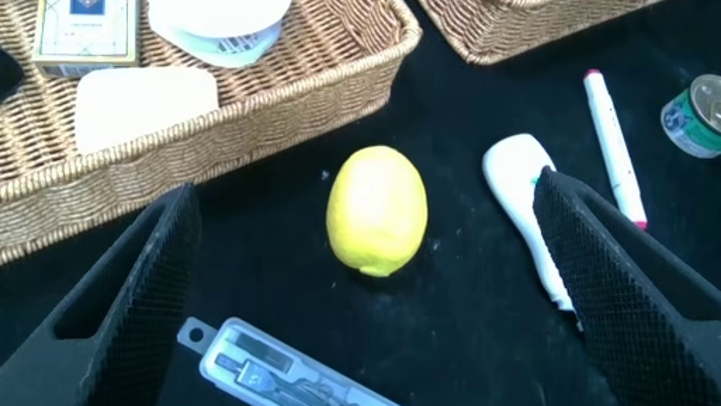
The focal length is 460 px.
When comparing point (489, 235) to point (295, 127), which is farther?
point (489, 235)

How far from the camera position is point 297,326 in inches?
10.69

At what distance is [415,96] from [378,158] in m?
0.121

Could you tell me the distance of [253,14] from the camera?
0.311 meters

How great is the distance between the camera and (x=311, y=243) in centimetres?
29.7

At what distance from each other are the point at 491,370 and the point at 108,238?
251mm

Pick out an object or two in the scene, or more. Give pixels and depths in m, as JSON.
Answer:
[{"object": "lemon", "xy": [377, 211], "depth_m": 0.257}, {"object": "case", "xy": [304, 388], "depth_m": 0.248}]

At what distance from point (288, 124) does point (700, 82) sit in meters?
0.363

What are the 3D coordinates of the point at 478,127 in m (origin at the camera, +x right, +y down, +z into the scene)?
(0.095, -0.061, 0.375)

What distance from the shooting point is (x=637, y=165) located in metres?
0.399

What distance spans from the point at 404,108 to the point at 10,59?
0.890 feet

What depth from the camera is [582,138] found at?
15.64 inches

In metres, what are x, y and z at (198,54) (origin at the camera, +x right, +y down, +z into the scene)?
(-0.115, -0.106, 0.316)

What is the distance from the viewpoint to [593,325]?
0.099m

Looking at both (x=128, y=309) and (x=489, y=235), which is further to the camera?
(x=489, y=235)

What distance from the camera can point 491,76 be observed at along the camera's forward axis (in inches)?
15.87

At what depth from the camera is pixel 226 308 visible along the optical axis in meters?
0.266

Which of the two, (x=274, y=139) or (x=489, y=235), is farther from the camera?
(x=489, y=235)
